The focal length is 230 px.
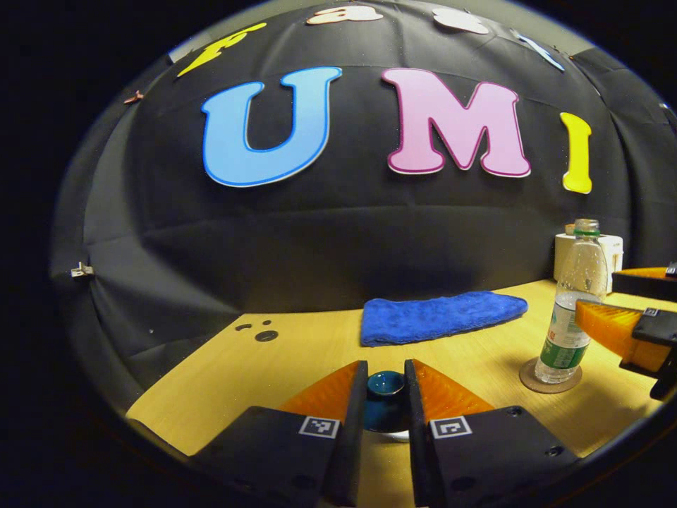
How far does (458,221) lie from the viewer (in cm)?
41.5

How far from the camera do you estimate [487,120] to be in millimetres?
327

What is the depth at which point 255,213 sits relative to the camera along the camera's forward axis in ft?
1.457

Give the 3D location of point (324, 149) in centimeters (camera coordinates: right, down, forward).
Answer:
(-3.5, -22.9, 39.5)

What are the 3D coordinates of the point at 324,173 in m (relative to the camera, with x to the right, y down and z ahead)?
(-0.033, -0.175, 0.409)

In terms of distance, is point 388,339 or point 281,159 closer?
point 388,339

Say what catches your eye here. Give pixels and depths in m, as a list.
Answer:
- folded blue towel (440,318): 0.388 m
- wooden table (295,353): 0.375 m
- teal teacup lid (383,403): 0.099 m
- bottle (567,310): 0.125 m

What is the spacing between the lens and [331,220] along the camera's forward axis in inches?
17.26

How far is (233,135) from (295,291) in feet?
1.415

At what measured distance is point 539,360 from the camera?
6.23 inches

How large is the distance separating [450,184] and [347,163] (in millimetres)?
214

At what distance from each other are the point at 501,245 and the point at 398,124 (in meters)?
0.388

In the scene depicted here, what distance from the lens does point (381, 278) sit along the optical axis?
0.483m

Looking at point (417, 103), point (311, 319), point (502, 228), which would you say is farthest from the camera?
point (311, 319)

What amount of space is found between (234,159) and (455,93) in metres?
0.502

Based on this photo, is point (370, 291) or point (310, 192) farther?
point (370, 291)

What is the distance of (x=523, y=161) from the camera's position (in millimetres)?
338

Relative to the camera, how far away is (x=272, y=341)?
1.417 feet
